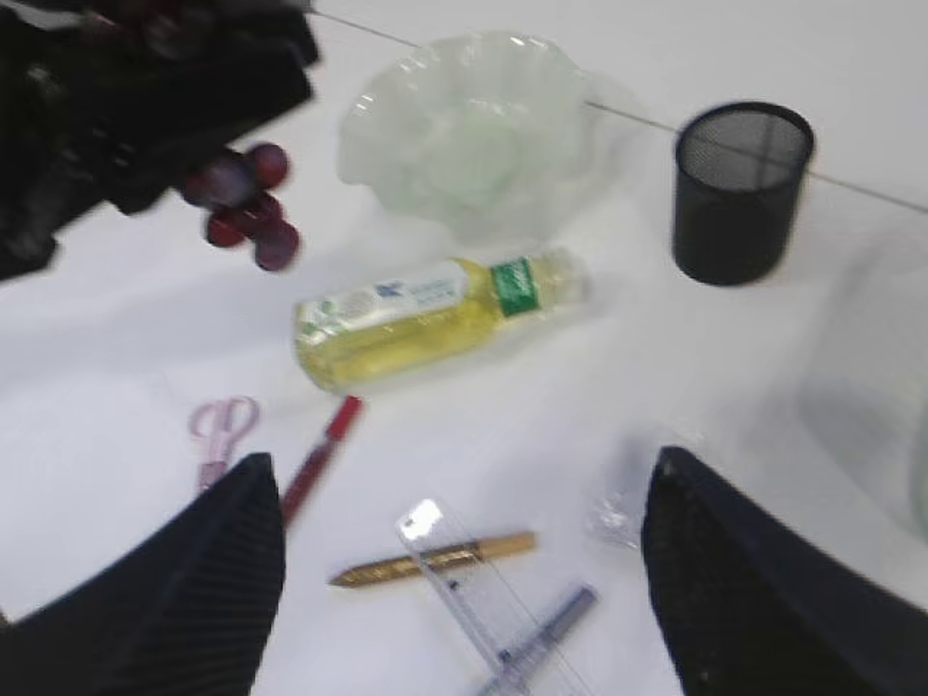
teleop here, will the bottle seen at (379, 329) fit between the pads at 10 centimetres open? Yes
